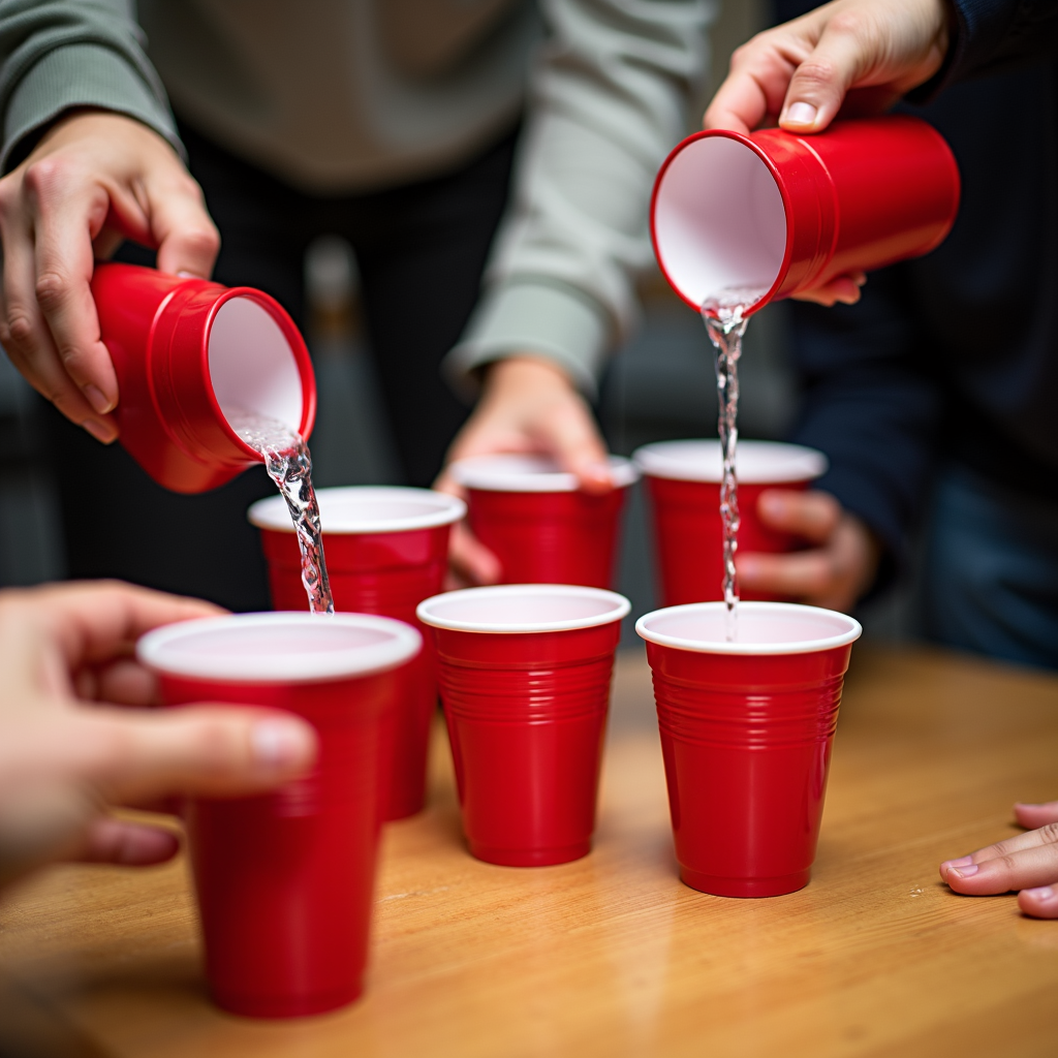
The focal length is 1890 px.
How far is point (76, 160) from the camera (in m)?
0.744
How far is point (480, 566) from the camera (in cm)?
86.9
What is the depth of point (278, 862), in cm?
60.6
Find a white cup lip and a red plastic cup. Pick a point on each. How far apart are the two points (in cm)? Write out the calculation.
White cup lip: pixel (278, 661), depth ≈ 59.3 cm
Red plastic cup: pixel (300, 827), depth ≈ 60.3 cm
Difference across the image ≈ 5.4 cm
Depth difference = 60.3 − 59.3 = 1.0 cm
Distance = √(difference across the image² + depth difference²) = √(5.4² + 1.0²) = 5.5 cm
